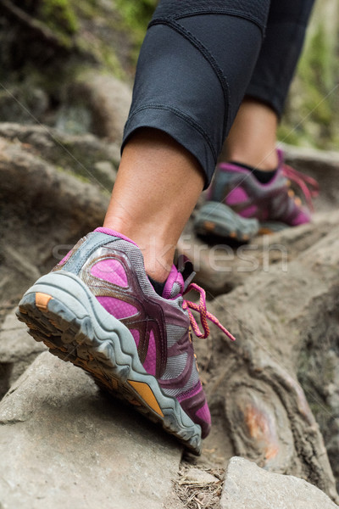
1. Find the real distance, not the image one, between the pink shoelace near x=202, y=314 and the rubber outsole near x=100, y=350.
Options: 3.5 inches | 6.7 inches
6.7 inches
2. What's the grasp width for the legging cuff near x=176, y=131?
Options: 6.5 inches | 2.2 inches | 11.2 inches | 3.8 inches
3.8 inches
